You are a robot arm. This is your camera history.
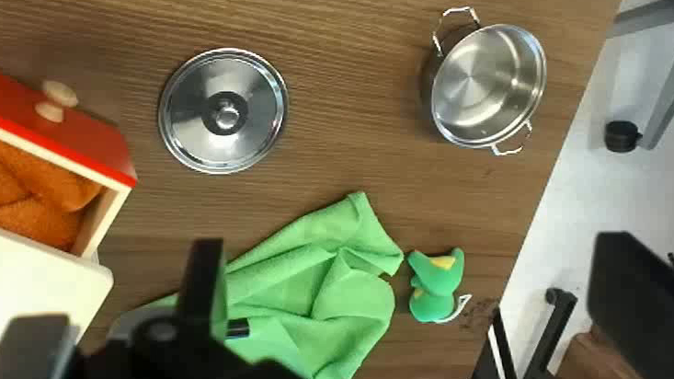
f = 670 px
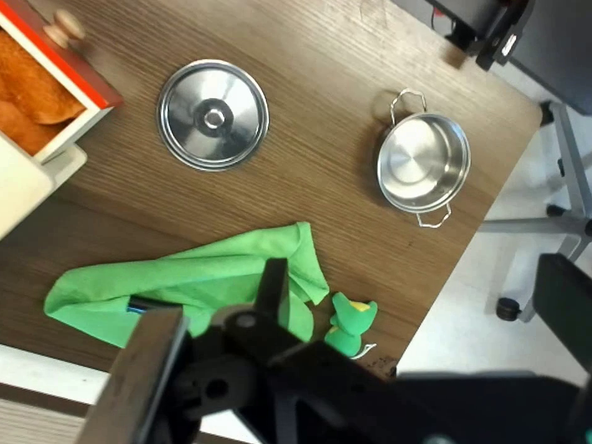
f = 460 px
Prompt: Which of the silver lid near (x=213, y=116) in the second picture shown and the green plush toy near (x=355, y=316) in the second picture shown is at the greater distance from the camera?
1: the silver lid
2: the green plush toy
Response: 2

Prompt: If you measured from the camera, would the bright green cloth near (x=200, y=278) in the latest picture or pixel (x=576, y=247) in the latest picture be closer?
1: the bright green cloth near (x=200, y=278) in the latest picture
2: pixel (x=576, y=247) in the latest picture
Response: 1

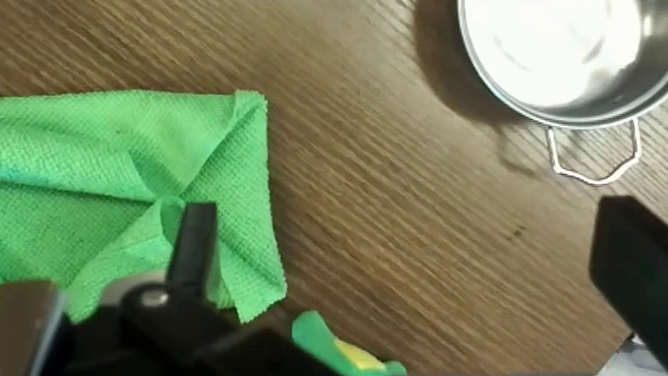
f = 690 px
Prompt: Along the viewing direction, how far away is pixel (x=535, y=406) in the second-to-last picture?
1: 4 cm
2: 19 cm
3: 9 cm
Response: 3

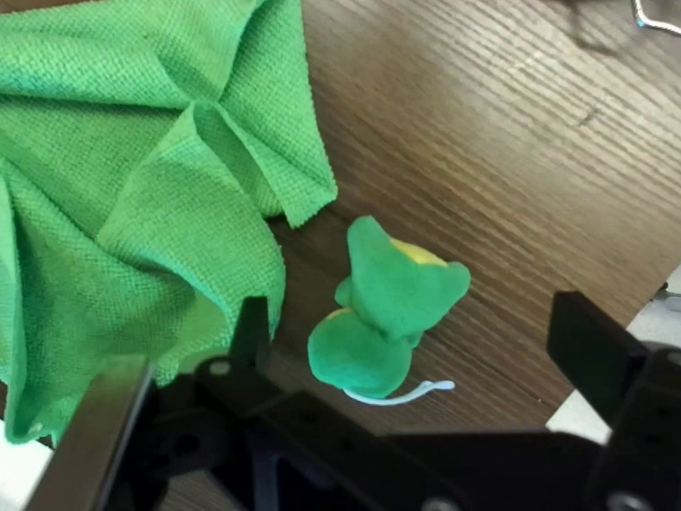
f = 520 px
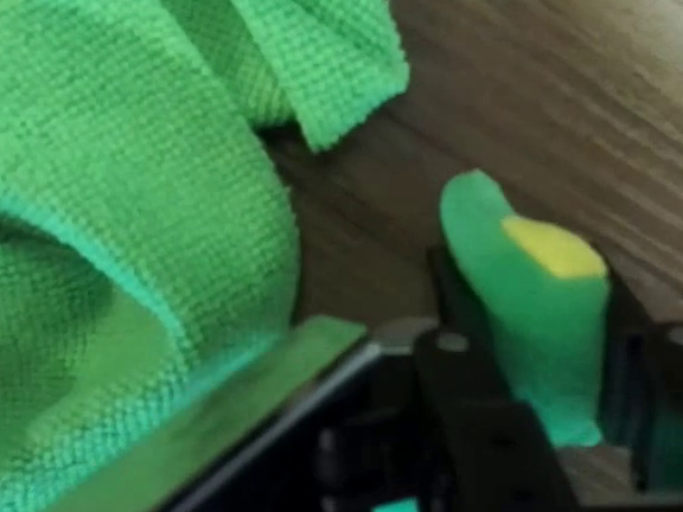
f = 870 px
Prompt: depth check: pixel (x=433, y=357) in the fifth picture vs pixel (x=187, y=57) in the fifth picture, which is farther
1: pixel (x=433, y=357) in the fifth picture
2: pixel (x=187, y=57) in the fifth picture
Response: 2

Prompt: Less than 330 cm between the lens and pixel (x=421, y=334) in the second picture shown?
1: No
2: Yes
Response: 2

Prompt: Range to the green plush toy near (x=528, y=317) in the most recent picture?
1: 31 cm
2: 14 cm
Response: 2

